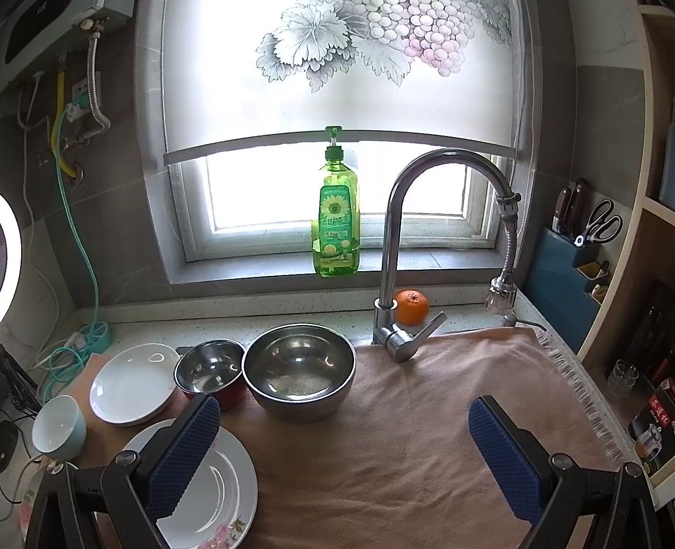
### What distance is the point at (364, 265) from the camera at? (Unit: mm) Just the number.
610

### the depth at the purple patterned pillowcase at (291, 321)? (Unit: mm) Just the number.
Not in frame

